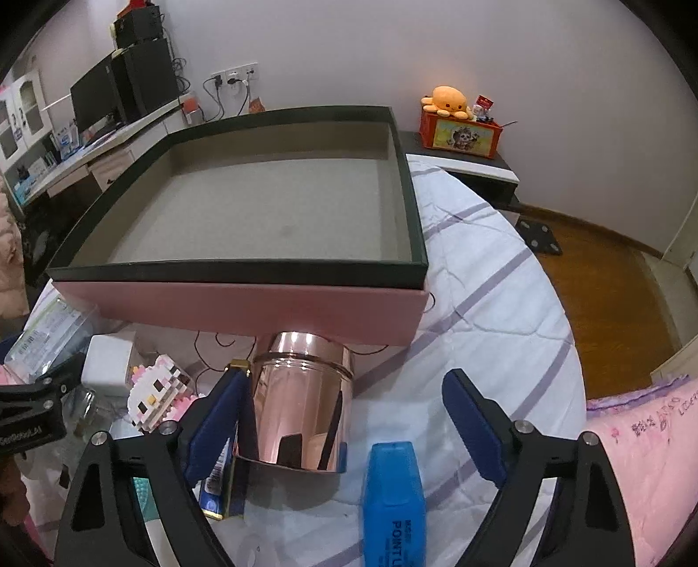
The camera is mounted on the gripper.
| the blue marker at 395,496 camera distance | 8 cm |
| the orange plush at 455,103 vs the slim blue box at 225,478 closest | the slim blue box |
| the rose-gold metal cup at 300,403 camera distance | 9 cm |
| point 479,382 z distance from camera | 12 cm |
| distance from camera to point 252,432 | 8 cm |
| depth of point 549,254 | 117 cm |
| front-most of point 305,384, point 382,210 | point 305,384 |
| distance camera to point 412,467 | 9 cm |
